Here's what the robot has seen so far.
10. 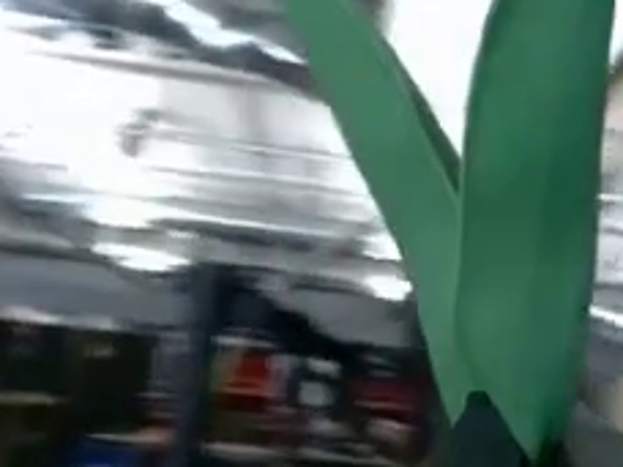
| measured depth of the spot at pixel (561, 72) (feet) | 0.3 |
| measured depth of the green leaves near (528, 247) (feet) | 0.3 |
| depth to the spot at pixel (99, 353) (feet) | 17.9 |
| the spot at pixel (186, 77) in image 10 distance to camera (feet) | 14.4 |
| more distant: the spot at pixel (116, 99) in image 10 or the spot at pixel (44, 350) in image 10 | spot at pixel (44, 350) in image 10 |
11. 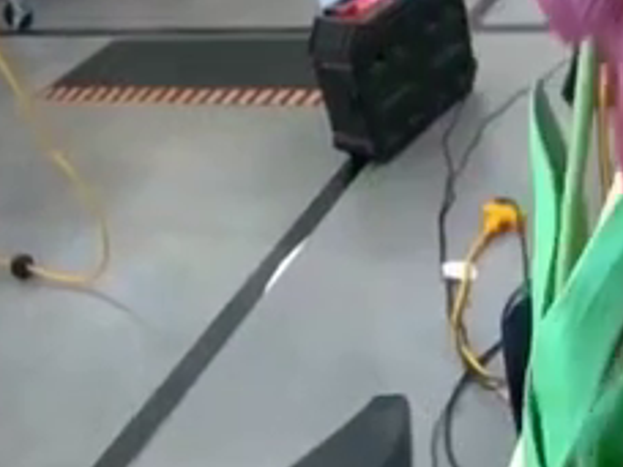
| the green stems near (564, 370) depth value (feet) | 0.5 |
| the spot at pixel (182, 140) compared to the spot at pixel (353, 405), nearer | spot at pixel (353, 405) |
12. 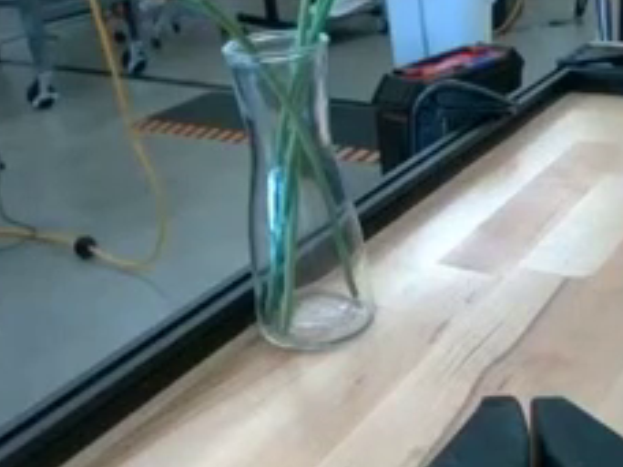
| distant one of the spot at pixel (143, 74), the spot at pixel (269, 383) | spot at pixel (143, 74) |
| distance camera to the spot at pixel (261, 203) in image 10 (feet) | 16.9 |
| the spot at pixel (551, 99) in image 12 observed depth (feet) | 2.4 |
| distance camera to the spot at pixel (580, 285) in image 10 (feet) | 0.3 |
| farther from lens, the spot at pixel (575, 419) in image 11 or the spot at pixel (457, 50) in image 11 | spot at pixel (457, 50) in image 11 |
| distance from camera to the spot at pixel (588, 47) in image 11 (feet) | 0.5 |
